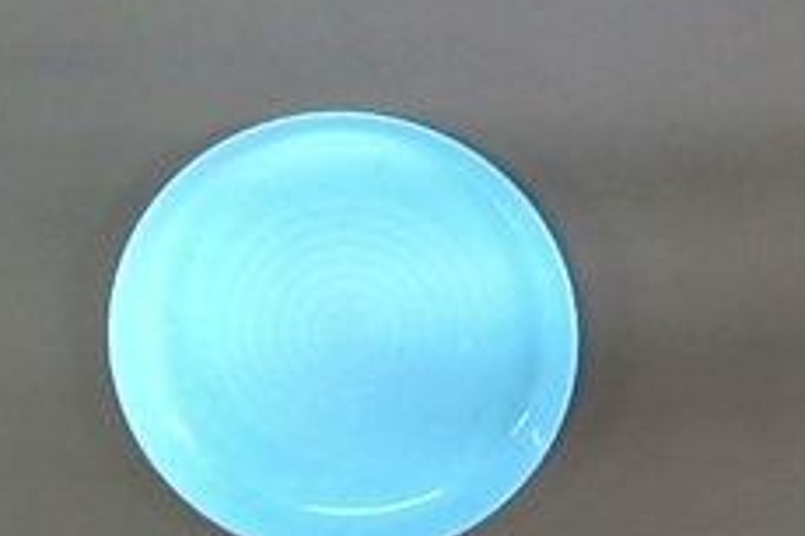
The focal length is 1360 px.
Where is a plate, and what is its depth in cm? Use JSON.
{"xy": [344, 331], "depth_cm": 55.3}
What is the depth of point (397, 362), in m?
0.556
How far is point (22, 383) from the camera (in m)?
0.556
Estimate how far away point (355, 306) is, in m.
0.551
